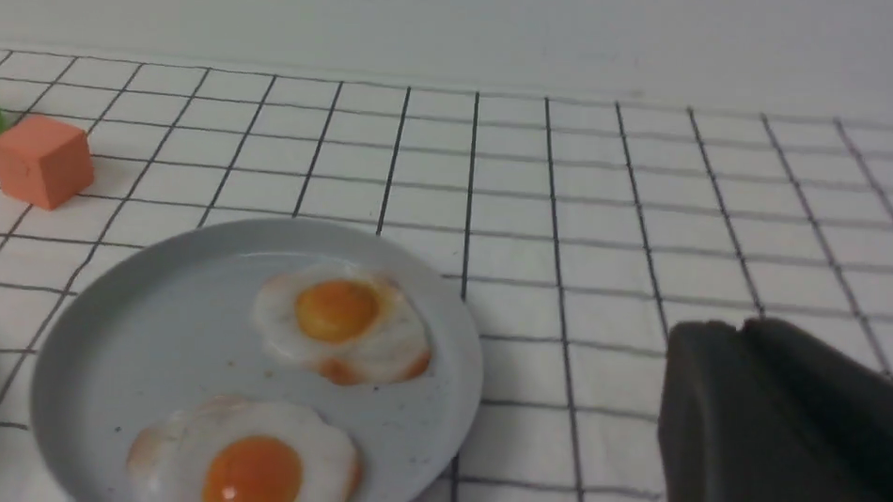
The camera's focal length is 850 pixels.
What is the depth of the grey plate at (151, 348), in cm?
35.9
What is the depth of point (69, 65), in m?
0.62
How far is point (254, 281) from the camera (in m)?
0.42
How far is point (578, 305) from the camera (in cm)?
41.8
